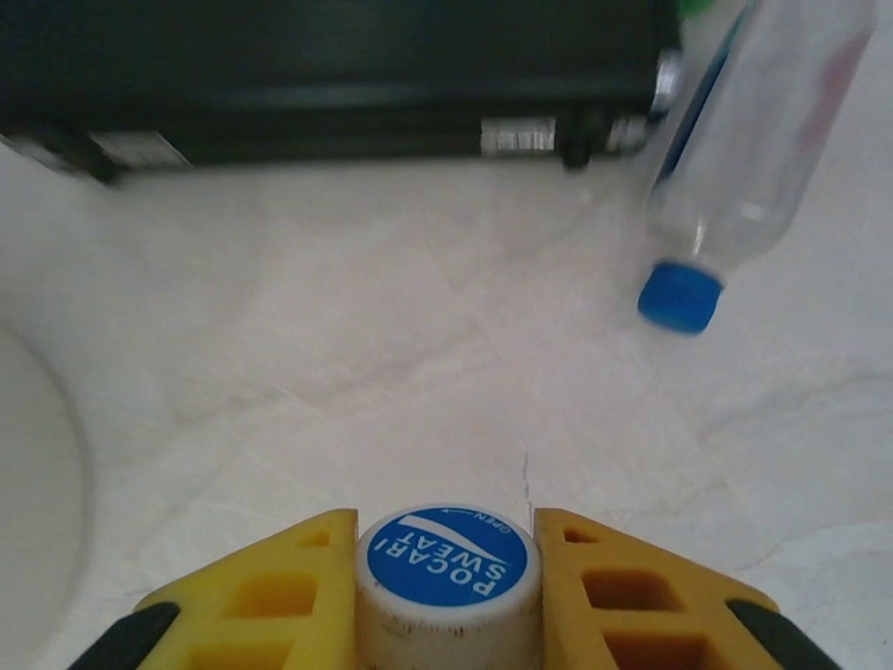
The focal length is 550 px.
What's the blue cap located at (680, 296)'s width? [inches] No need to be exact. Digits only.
1
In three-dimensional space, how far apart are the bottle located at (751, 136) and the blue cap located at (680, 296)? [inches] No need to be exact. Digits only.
3
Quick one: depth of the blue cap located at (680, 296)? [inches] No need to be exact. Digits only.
9
